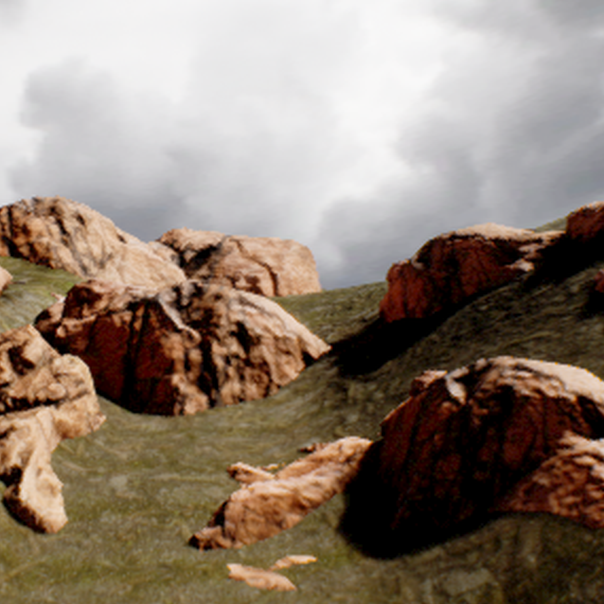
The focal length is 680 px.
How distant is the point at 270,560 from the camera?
16.5 metres

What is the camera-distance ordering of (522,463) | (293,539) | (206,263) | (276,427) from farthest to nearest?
(206,263)
(276,427)
(293,539)
(522,463)

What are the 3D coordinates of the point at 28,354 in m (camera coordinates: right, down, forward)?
(-10.22, 2.03, 24.01)

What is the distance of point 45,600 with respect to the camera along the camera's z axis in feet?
48.9

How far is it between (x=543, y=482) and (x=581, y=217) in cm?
1439

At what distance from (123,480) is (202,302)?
11431 millimetres

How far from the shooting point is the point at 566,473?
15.3 metres

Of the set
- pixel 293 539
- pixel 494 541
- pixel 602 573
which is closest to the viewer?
pixel 602 573

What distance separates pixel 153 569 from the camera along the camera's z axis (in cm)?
1615

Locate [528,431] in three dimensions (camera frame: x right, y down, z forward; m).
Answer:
(4.62, 2.69, 16.46)

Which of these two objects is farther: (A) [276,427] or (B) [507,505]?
(A) [276,427]

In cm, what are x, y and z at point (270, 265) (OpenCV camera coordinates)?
(-351, -353, 6538)

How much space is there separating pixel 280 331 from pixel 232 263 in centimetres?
3594

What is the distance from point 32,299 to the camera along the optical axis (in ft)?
127

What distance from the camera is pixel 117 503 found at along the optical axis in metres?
19.6

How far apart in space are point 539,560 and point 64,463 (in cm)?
1420

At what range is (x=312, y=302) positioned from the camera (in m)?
47.2

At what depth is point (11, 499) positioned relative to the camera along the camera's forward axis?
18.4 metres

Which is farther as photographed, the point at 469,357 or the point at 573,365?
the point at 469,357

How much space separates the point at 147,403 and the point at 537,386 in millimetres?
15983

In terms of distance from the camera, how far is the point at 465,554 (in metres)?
14.8

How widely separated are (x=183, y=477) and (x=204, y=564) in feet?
16.9

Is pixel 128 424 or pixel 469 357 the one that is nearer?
pixel 469 357
